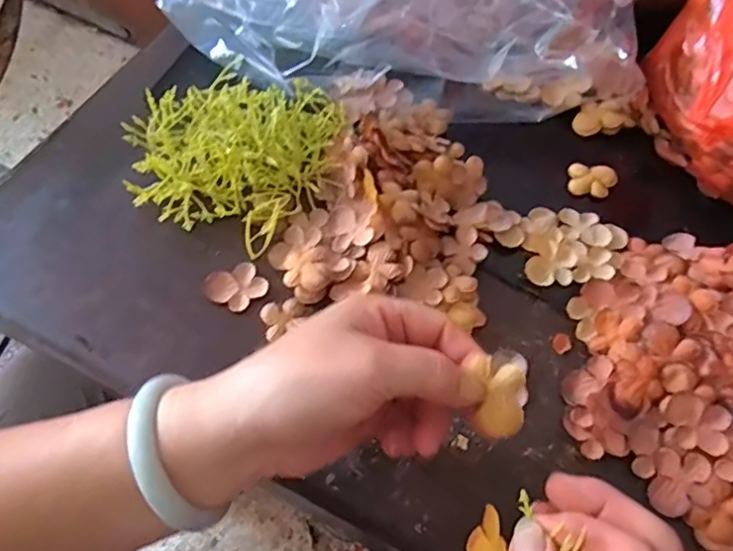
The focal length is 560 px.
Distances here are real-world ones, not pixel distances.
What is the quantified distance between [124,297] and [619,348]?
0.315 m

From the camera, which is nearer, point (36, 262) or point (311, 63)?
point (36, 262)

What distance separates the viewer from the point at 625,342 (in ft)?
1.144

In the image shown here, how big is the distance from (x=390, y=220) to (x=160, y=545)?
0.895 metres

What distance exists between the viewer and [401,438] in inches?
10.66

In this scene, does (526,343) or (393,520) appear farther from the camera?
(526,343)

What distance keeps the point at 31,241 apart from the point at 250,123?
168mm

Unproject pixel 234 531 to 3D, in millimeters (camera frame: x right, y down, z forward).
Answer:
(-236, 456, 1002)

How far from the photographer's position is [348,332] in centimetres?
24.7

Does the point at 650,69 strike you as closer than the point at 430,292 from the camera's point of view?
No

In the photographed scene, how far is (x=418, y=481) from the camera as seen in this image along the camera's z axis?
316 millimetres

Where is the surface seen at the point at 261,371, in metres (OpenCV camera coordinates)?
(-0.046, 0.042, 0.247)

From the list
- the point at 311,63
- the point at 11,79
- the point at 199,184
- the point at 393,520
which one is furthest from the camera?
the point at 11,79

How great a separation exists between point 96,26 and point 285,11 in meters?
1.555

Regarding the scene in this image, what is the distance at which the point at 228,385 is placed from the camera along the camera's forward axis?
0.248 metres

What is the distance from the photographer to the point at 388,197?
1.233 feet

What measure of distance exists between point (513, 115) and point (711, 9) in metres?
0.150

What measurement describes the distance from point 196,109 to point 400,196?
171 mm

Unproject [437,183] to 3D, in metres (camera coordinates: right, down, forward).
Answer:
(0.050, -0.065, 0.399)

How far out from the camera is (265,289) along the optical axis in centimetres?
36.9

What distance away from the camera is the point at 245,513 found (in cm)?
101.3

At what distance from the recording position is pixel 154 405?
25.1cm

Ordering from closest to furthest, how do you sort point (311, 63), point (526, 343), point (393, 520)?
point (393, 520), point (526, 343), point (311, 63)
